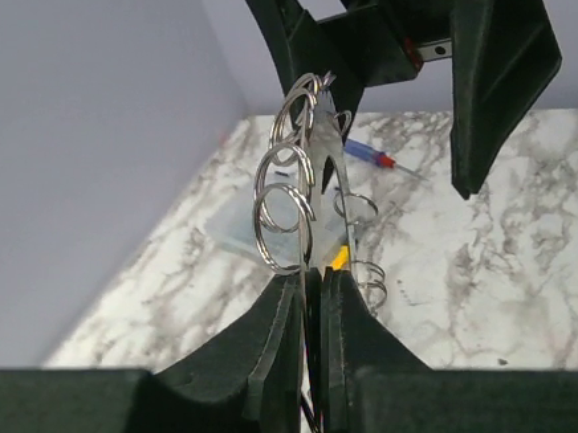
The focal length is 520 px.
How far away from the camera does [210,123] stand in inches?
39.22

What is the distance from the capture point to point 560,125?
0.736 meters

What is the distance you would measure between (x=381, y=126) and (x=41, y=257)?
554 millimetres

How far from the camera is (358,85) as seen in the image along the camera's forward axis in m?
0.304

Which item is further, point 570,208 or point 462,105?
point 570,208

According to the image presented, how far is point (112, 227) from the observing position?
2.695 feet

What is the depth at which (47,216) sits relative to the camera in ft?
2.392

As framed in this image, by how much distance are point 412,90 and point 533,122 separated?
0.688ft

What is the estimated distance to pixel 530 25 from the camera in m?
0.213

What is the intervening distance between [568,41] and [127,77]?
0.662 meters

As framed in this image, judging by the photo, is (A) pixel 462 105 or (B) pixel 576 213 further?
(B) pixel 576 213

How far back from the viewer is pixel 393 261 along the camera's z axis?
2.132ft

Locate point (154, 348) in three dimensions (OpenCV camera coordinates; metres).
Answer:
(-0.169, 0.168, 0.678)

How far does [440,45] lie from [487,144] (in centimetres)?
7.6

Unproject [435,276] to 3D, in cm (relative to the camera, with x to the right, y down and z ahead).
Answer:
(17.6, 7.1, 61.0)

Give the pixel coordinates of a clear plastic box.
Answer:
[236, 235]

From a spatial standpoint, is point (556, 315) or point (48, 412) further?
point (556, 315)

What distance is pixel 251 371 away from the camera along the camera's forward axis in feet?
0.257
